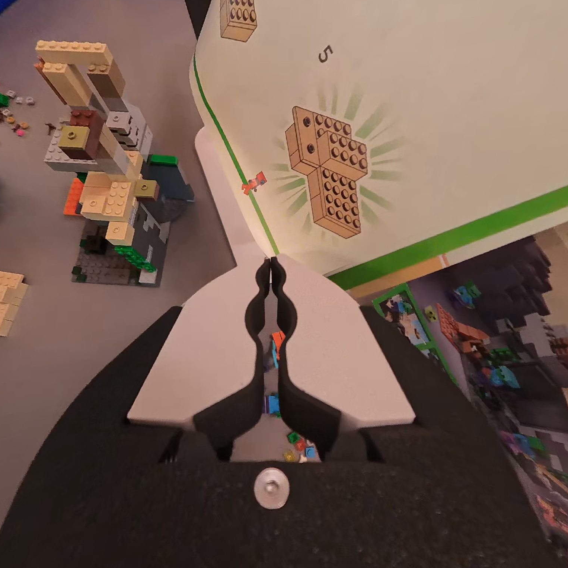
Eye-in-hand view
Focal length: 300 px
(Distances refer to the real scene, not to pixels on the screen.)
> I'd like to know the distance between the spot at pixel column 226, row 297 and the spot at pixel column 490, row 189. No need to be exact.
3 inches
> Now find how far the spot at pixel column 54, row 242 is from the spot at pixel column 503, row 40. No need to be exact.
16 inches
> The spot at pixel column 195, row 328 to the spot at pixel column 440, row 161, how far? No need to be exact.
4 inches
> The spot at pixel column 195, row 328 vs the spot at pixel column 310, row 127: is the first one nearer the camera?
Yep
> When you look at this photo, can you tell me which of the two, the spot at pixel column 54, row 242 or the spot at pixel column 440, row 161, is positioned farther away from the camera that took it?
The spot at pixel column 54, row 242
> From this vantage point, how far off is the spot at pixel column 503, row 40? No need to be exact.
3 inches
